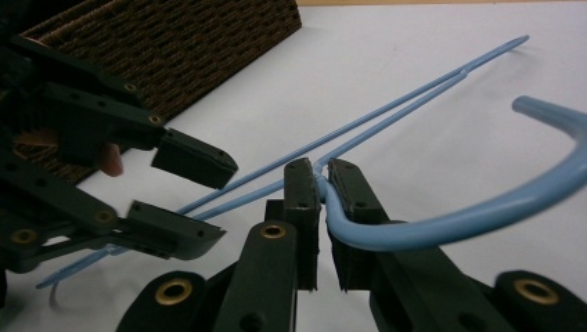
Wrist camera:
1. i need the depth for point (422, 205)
165 mm
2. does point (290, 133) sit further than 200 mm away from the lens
Yes
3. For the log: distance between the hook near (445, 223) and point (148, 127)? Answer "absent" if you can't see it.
136 mm
